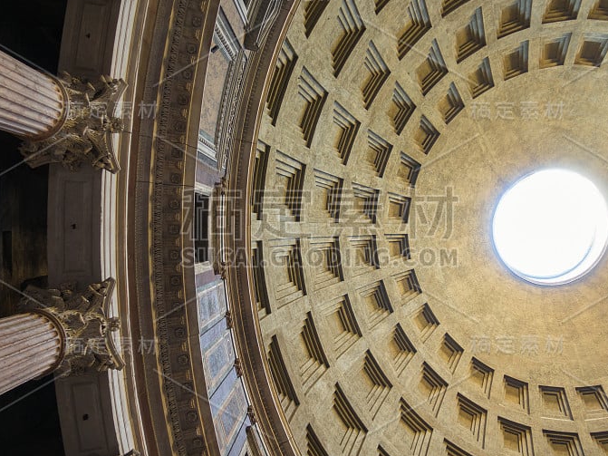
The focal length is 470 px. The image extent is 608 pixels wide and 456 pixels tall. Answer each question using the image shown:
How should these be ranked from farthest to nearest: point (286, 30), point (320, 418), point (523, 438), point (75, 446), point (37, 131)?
point (523, 438), point (320, 418), point (286, 30), point (75, 446), point (37, 131)

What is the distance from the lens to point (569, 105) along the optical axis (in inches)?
899

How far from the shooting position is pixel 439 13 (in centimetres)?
1880

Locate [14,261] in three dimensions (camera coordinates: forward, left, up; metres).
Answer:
(11.34, 6.85, -0.79)

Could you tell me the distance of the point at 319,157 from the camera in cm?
1827

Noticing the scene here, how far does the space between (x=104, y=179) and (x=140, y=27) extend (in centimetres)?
345

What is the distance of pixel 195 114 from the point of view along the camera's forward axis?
11679 millimetres

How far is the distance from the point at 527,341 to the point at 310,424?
13.3 m

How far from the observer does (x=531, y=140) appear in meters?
23.5

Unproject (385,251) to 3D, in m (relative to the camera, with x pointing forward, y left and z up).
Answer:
(22.27, -3.88, -1.12)

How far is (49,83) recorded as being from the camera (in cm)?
903

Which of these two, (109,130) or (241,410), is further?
(241,410)

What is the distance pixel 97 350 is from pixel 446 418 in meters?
17.2

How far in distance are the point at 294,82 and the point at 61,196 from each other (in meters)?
8.79

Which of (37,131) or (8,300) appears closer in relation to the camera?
(37,131)

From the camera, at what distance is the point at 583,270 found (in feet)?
82.0

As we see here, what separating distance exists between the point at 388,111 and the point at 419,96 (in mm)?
1602

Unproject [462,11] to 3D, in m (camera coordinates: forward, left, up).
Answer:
(18.93, -6.43, 8.77)

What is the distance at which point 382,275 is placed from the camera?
22.1m

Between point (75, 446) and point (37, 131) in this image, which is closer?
point (37, 131)

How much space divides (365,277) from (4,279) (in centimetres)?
1417

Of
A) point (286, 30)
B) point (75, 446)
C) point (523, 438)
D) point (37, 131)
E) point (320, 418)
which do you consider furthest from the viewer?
point (523, 438)

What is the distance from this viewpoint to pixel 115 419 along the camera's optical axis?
10.5 metres
